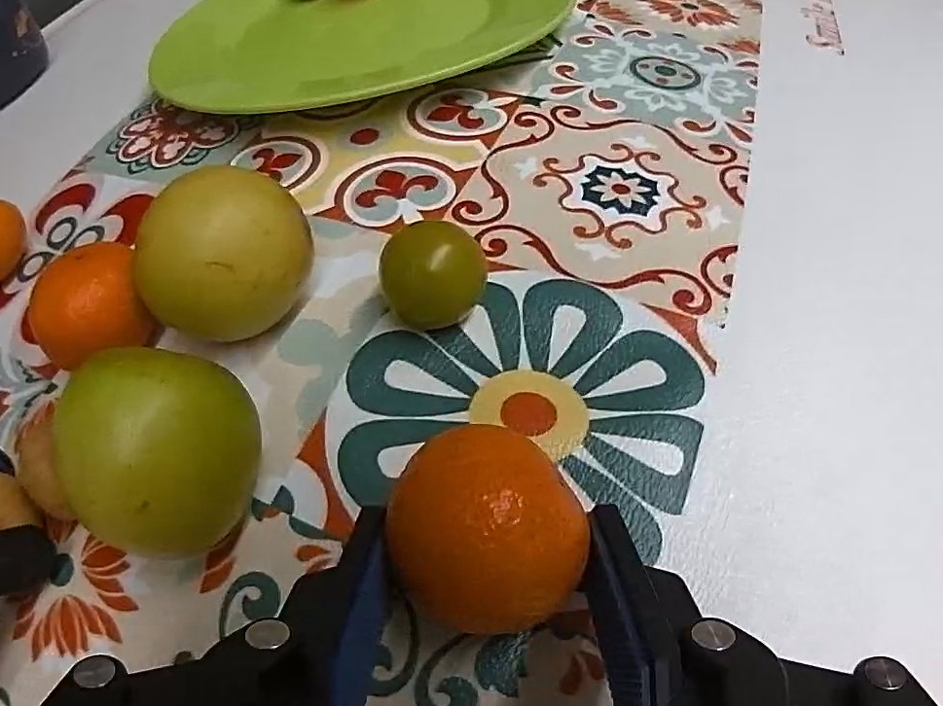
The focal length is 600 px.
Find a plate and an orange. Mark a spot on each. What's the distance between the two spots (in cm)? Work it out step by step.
Plate: at (460, 4), depth ≈ 27.2 cm
Orange: at (488, 531), depth ≈ 9.9 cm
Difference across the image ≈ 21.4 cm
Depth difference = 27.2 − 9.9 = 17.3 cm
Distance = √(difference across the image² + depth difference²) = √(21.4² + 17.3²) = 27.5 cm
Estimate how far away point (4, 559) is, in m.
0.105
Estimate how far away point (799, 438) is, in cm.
14.1
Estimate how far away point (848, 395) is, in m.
0.147
